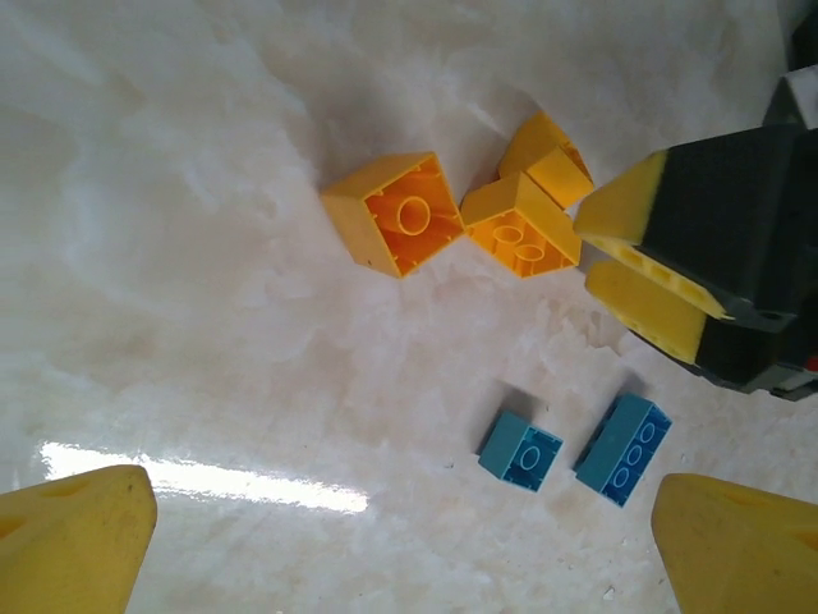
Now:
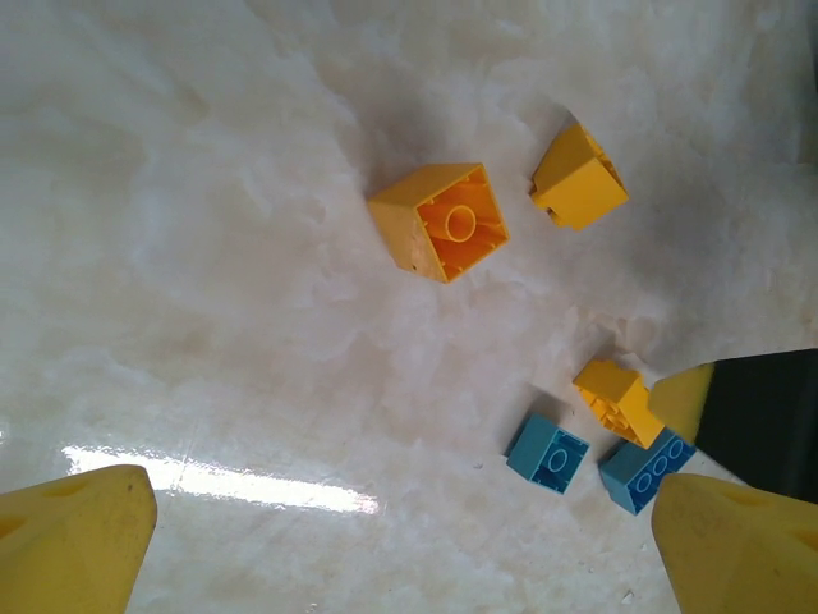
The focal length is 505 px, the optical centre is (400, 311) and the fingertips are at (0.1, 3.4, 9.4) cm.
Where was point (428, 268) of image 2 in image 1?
[381, 262]
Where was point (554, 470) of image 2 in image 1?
[526, 467]
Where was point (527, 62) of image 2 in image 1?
[487, 48]
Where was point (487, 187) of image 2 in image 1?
[441, 177]
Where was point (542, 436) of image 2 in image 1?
[514, 434]
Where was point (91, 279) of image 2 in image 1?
[21, 280]
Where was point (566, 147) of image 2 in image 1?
[530, 136]
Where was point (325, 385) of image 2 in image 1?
[283, 386]
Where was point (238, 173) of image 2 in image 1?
[179, 167]
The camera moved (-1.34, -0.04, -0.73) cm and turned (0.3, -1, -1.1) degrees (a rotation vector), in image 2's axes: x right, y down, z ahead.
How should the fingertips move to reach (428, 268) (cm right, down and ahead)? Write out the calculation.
Match in image 1: (381, 262)
Lens distortion: small
Without the rotation = (381, 262) rotated by (-0.3, 1, 1.1) degrees = (391, 264)
Shift in x = 391 - 428 = -37 px
Pixels from centre = 391 - 400 = -9 px
Depth = (focal length * move right - pixels from centre * move ahead) / shift = (505 * (-1.34) - (-9) * (-0.73)) / (-37) = (-676.7 - 6.57) / (-37) = -683.27 / (-37) = 18.5 cm
Right of the camera = (x - centre x) * depth / focal length = (428 - 400) * 18.5 / 505 = 1.0 cm
Down from the camera = (y - centre y) * depth / focal length = (268 - 311) * 18.5 / 505 = -1.6 cm
From the fingertips = (right, down, depth) - fingertips = (1.0, -1.6, 18.5) - (0.1, 3.4, 9.4) = (0.9, -5.0, 9.1) cm
Between the fingers? no
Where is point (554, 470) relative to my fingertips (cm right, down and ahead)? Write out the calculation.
Match in image 1: (526, 467)
Lens distortion: small
Without the rotation = (526, 467) rotated by (-0.3, 1, 1.1) degrees = (533, 473)
Shift in x = 533 - 554 = -21 px
Pixels from centre = 533 - 400 = 133 px
Depth = (focal length * move right - pixels from centre * move ahead) / shift = (505 * (-1.34) - 133 * (-0.73)) / (-21) = (-676.7 - (-97.09)) / (-21) = -579.61 / (-21) = 27.6 cm
Right of the camera = (x - centre x) * depth / focal length = (554 - 400) * 27.6 / 505 = 8.4 cm
Down from the camera = (y - centre y) * depth / focal length = (470 - 311) * 27.6 / 505 = 8.7 cm
From the fingertips = (right, down, depth) - fingertips = (8.4, 8.7, 27.6) - (0.1, 3.4, 9.4) = (8.3, 5.3, 18.2) cm
Between the fingers? no
